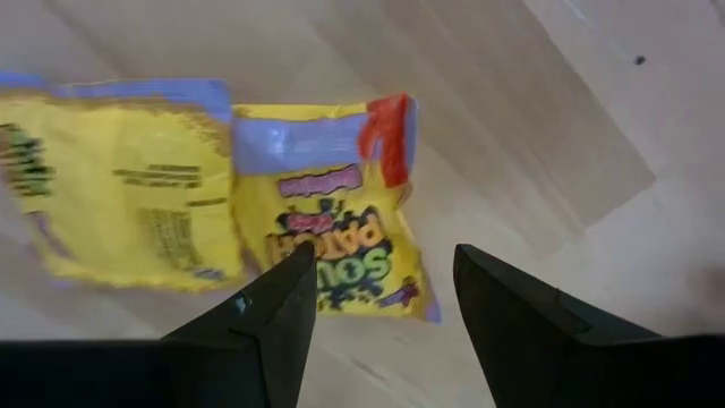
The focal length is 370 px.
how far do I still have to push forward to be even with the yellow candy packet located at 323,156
0.6 centimetres
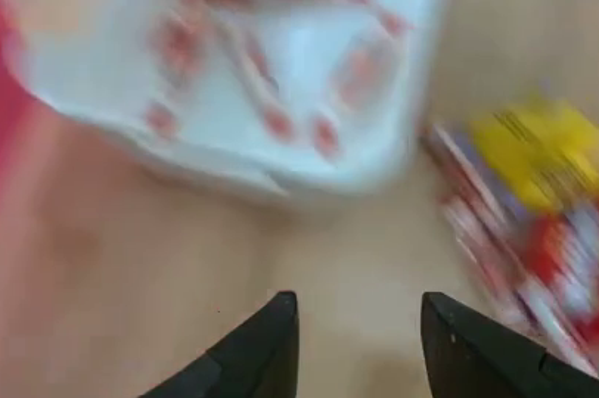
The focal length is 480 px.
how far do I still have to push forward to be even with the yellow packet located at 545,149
13.5 centimetres
